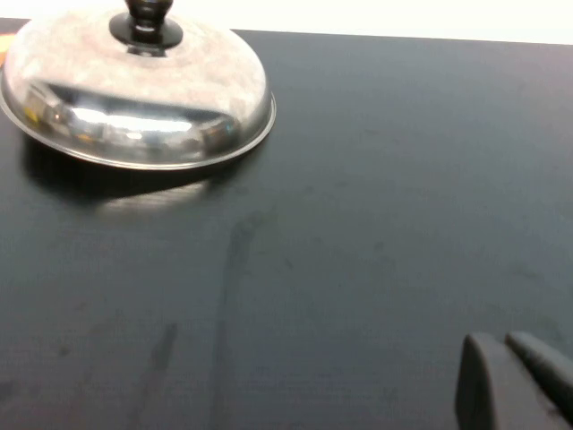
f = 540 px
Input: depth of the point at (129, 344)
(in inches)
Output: roughly 11.5 inches
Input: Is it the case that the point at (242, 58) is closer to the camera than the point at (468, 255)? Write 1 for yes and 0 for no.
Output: 0
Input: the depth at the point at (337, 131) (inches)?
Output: roughly 18.7 inches
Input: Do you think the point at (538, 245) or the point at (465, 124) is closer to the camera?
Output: the point at (538, 245)
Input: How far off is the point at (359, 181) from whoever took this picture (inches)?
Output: roughly 16.6 inches
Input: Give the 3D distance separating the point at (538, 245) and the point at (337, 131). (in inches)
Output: roughly 7.3 inches
